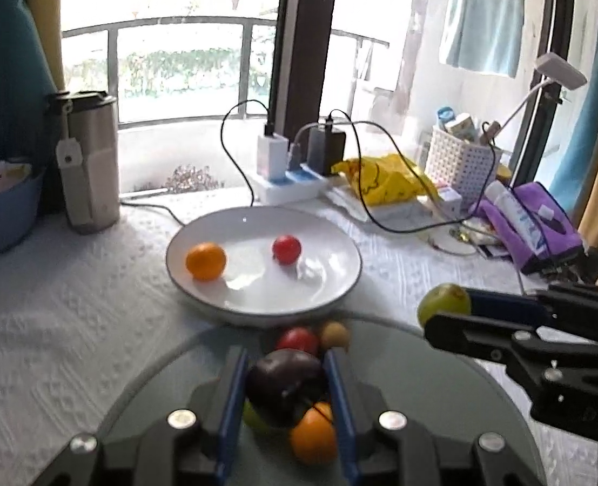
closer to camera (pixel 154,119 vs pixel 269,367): Pixel 269,367
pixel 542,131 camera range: 804 millimeters
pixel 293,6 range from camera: 422 millimeters
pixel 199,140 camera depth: 1689 millimeters
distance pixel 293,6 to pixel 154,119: 1546 millimeters
